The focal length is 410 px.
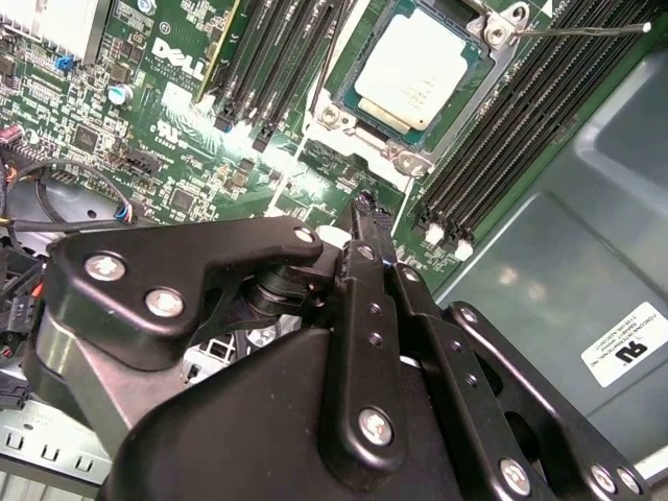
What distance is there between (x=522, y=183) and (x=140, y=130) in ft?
0.681

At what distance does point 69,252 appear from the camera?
6.9 cm

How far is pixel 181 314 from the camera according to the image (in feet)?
0.227

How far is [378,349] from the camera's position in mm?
83

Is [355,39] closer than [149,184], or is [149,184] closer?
[355,39]

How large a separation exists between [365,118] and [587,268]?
0.121m

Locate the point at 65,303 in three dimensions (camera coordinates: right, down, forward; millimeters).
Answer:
(-43, 9, 66)

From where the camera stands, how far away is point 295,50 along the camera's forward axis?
0.194 m

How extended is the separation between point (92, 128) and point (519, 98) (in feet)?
0.725

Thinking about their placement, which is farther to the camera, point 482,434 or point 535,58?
point 535,58

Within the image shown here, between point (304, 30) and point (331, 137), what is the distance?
50 millimetres

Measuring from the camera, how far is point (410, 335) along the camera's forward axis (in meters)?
0.104

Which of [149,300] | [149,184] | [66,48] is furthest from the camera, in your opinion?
[149,184]

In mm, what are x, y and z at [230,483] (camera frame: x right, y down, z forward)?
(-13, 30, 52)

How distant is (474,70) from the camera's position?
0.640 ft

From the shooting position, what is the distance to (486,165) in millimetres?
222

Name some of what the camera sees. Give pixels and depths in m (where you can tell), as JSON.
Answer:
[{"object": "cpu", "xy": [418, 67], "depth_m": 0.191}, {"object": "thin wire lever", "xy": [585, 30]}]

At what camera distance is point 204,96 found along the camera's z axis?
0.187m
